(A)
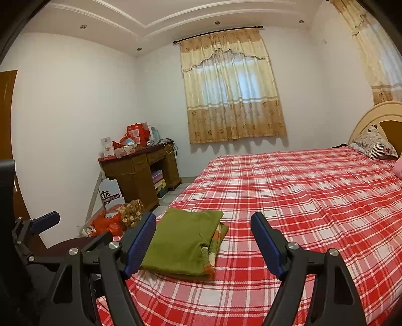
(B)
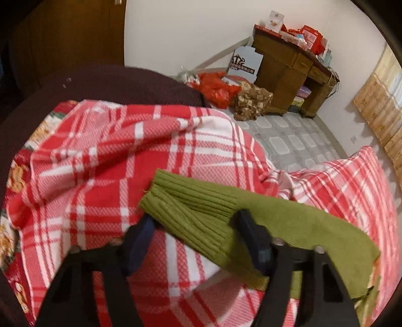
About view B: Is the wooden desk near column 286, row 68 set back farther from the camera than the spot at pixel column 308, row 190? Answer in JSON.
{"answer": true}

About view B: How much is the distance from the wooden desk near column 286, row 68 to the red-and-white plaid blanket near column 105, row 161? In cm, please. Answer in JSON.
{"answer_cm": 134.9}

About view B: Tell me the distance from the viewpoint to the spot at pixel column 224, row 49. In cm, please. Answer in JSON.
{"answer_cm": 105.0}

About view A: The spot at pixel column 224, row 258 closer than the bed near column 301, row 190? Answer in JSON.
{"answer": true}

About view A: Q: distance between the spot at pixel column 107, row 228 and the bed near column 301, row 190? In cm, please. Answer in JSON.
{"answer_cm": 164.9}

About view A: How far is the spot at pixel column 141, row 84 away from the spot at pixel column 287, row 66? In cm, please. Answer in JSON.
{"answer_cm": 245.3}

